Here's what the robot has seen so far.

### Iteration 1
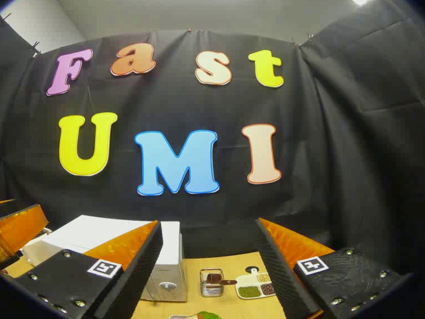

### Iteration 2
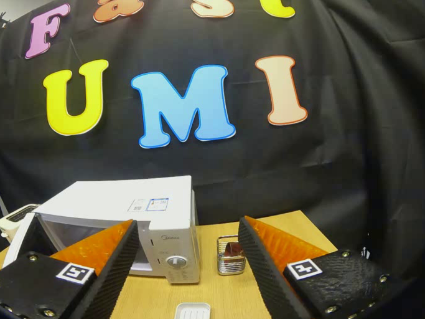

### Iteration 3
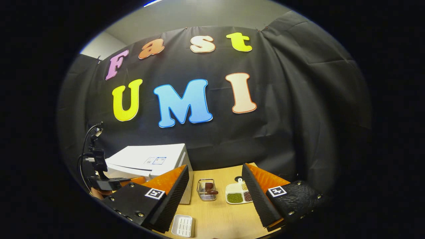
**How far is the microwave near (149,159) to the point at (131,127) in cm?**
36.8

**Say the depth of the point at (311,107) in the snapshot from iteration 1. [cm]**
81.6

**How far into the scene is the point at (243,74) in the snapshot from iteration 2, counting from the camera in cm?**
66.6

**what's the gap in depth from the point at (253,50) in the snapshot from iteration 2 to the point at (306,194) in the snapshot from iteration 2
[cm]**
11.2

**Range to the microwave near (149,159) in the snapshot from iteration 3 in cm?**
35.8

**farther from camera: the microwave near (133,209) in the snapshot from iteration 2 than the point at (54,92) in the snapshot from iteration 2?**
nope

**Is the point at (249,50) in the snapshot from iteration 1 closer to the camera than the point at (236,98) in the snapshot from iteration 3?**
nope

